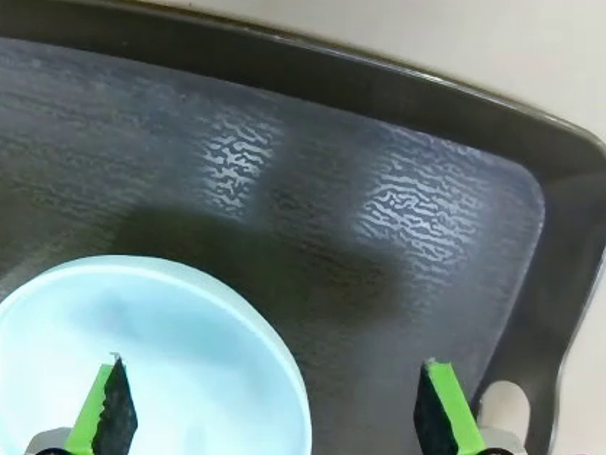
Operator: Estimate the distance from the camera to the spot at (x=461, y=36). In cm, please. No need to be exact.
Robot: 18
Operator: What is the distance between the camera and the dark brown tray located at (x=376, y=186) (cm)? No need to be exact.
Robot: 19
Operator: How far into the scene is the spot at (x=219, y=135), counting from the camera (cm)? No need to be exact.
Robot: 18
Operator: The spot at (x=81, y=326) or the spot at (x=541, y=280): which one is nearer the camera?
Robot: spot at (x=81, y=326)
